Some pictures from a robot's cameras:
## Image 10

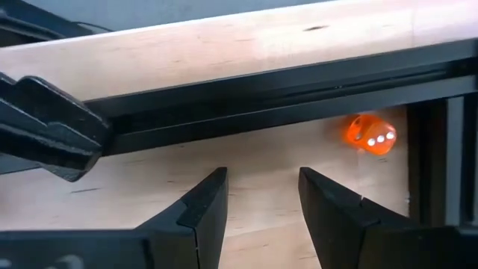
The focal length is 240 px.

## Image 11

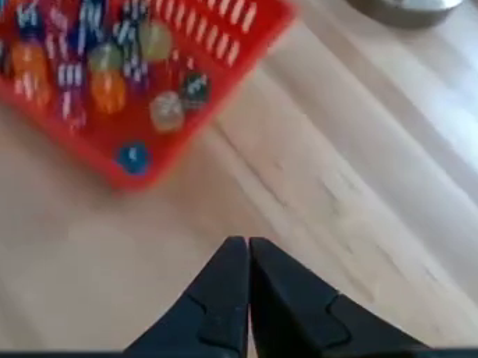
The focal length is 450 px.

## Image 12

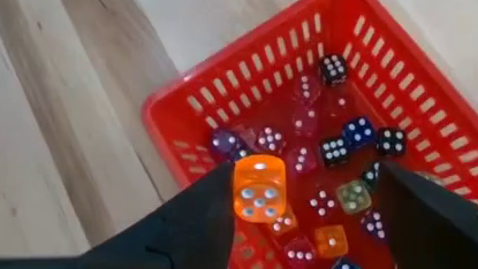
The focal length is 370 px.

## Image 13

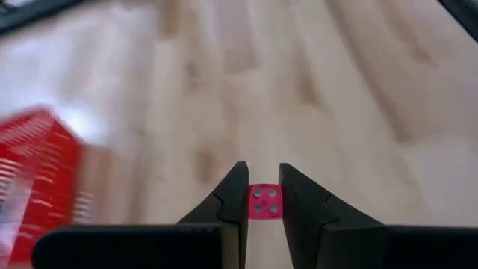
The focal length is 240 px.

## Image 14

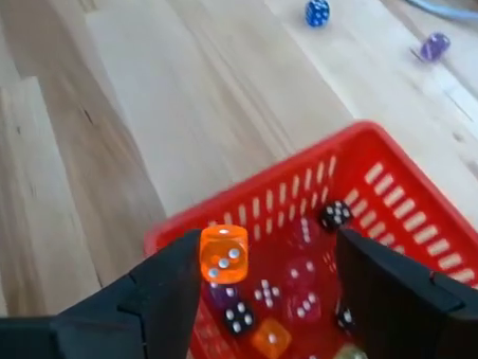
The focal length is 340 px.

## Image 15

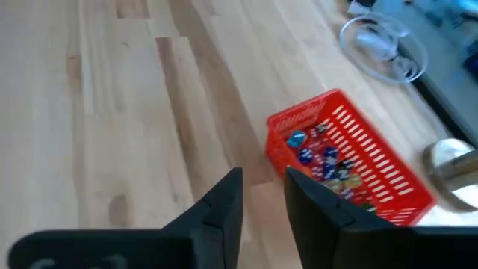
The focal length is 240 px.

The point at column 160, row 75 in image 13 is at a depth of 308 mm.
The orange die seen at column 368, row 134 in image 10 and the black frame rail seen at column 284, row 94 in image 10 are 38 mm apart.
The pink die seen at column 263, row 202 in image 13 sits 94 mm from the camera.
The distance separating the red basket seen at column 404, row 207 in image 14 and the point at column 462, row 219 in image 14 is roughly 23 mm.
